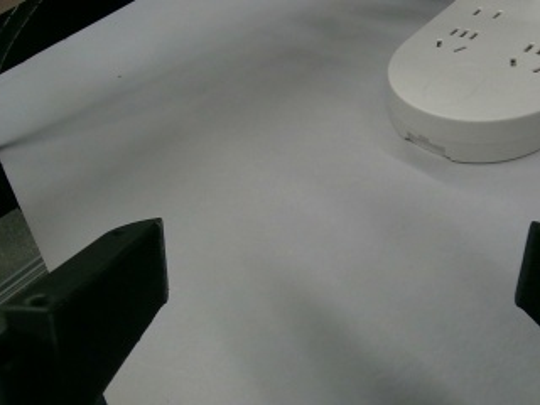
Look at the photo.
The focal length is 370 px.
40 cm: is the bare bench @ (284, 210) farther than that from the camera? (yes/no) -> No.
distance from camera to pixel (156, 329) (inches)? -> 7.5 in.
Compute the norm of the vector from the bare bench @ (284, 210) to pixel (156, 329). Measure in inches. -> 3.6 in.
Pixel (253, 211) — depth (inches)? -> 8.5 in.
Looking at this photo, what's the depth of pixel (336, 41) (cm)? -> 29.8 cm.
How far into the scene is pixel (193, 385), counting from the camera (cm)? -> 16.7 cm.
